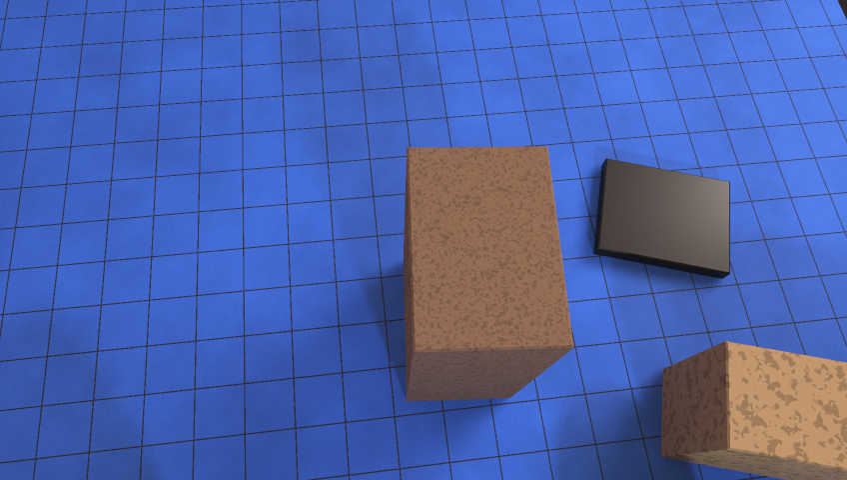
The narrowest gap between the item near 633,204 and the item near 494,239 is 2 in.
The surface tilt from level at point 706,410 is 90 degrees.
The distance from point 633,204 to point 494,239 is 7 in.
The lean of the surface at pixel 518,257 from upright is 90 degrees.
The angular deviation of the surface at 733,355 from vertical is 89 degrees.
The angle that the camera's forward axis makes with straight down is 22 degrees.
